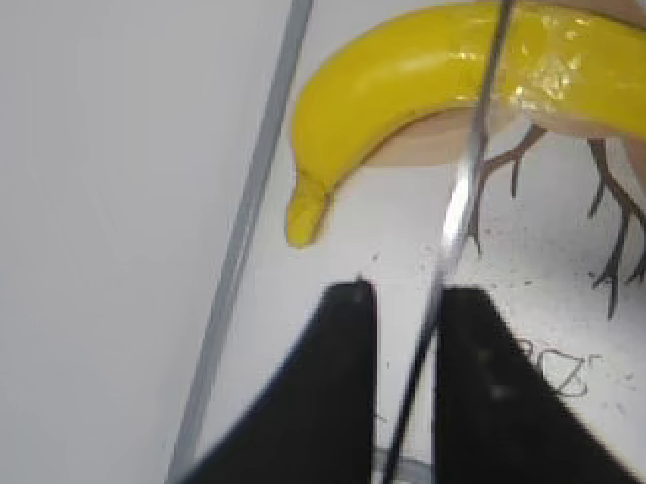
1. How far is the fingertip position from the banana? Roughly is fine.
191 millimeters
